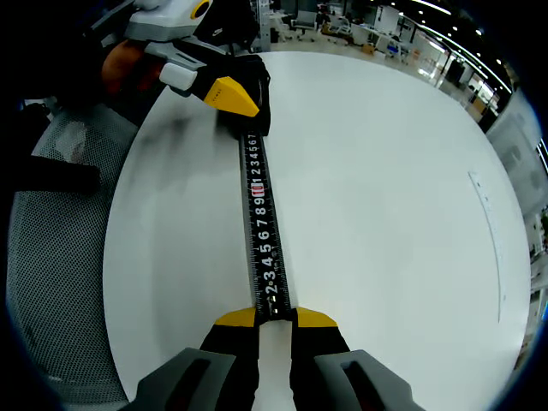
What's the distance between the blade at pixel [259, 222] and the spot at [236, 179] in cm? The real-world distance between the blade at pixel [259, 222] and the spot at [236, 179] is approximately 6.1 centimeters.
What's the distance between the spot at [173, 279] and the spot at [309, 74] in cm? The real-world distance between the spot at [173, 279] and the spot at [309, 74] is approximately 36.4 centimeters.
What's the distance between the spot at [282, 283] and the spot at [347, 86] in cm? The real-world distance between the spot at [282, 283] and the spot at [347, 86] is approximately 32.3 centimeters.
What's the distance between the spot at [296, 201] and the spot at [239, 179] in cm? The real-world distance between the spot at [296, 201] and the spot at [239, 179] is approximately 5.9 centimeters.
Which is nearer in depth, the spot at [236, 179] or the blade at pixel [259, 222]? Between the spot at [236, 179] and the blade at pixel [259, 222], the lens is nearest to the blade at pixel [259, 222].
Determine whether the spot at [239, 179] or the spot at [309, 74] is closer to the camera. Of the spot at [239, 179] and the spot at [309, 74], nearest the camera position is the spot at [239, 179].
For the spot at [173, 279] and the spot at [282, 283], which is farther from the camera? Between the spot at [173, 279] and the spot at [282, 283], the greater distance from the camera belongs to the spot at [173, 279].
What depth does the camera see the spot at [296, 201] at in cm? In this image, the depth of the spot at [296, 201] is roughly 15.9 centimeters.
